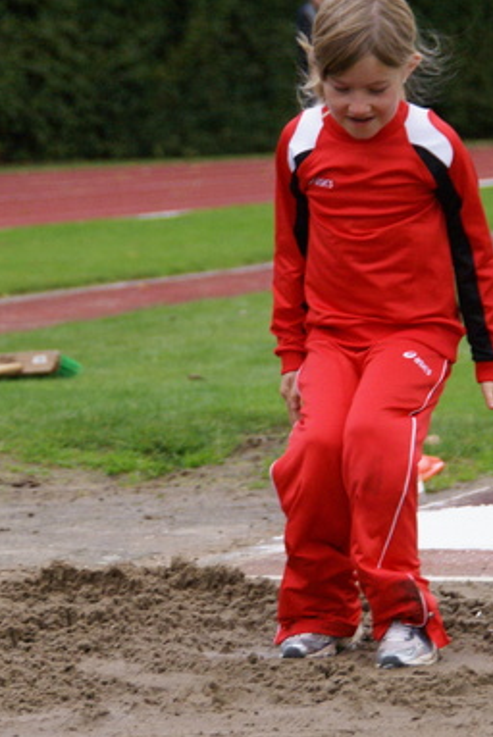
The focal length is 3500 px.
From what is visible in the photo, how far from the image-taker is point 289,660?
29.5 feet

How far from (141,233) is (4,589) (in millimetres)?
24239

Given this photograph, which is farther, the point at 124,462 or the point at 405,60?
the point at 124,462

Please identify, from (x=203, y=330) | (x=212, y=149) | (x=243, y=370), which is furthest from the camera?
(x=212, y=149)

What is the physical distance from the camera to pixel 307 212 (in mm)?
9507

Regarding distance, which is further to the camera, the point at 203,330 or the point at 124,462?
the point at 203,330

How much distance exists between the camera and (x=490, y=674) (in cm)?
853

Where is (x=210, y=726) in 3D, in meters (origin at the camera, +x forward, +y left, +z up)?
(7.90, 0.08, -0.81)

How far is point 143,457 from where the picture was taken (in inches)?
574

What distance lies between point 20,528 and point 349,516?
330cm

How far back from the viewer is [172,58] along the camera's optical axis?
208ft

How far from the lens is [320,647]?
9182mm

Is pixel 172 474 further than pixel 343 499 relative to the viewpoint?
Yes

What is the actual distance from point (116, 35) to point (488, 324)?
53.1 m

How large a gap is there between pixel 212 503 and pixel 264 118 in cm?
5279

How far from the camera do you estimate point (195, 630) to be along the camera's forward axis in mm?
9563

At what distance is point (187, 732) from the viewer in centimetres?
782

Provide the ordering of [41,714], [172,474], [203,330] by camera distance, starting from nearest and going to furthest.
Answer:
[41,714] → [172,474] → [203,330]

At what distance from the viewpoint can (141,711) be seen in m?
8.16

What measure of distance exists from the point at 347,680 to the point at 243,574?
200cm

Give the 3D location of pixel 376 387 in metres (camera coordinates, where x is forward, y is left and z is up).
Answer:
(9.09, -0.34, -0.05)

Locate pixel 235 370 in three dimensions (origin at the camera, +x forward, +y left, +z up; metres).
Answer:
(17.97, 0.05, -0.01)

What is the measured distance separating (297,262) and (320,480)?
767 millimetres
